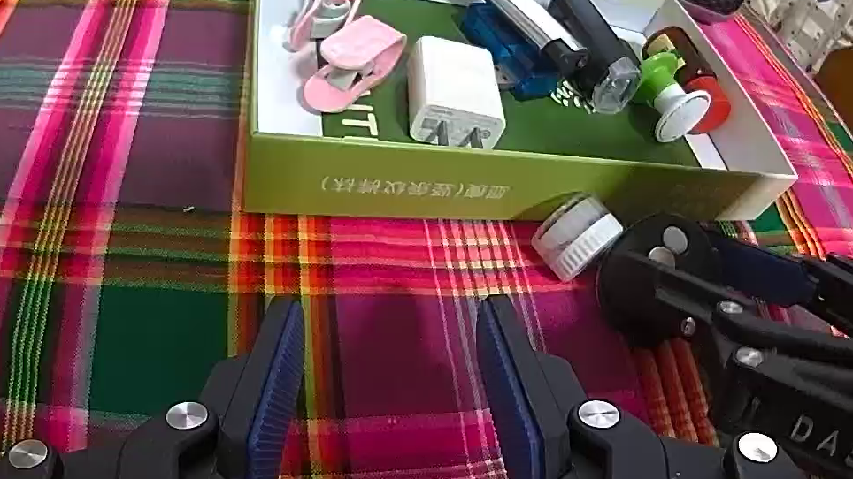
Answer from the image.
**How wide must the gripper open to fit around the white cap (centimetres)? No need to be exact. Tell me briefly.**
Width-wise, the white cap comes in at 3 centimeters.

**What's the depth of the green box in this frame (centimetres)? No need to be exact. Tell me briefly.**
The distance between the lens and the green box is 17 centimeters.

